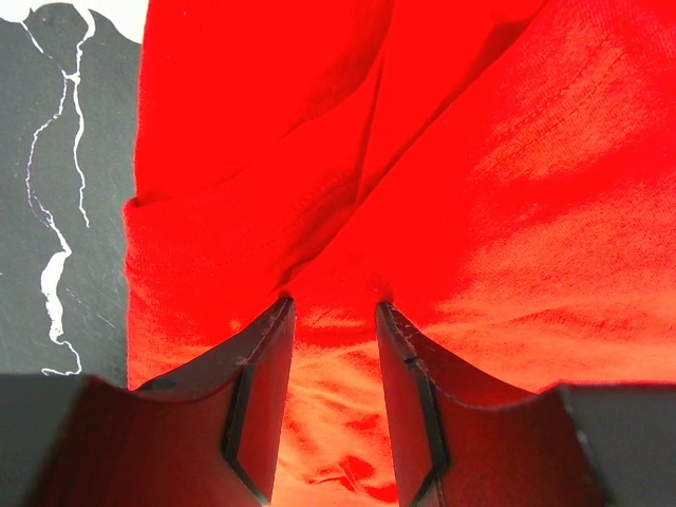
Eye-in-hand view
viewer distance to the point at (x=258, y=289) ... 0.138 m
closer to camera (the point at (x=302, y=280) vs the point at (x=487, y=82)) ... the point at (x=487, y=82)
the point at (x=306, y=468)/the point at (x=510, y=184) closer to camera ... the point at (x=510, y=184)
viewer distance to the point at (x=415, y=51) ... 0.103 m
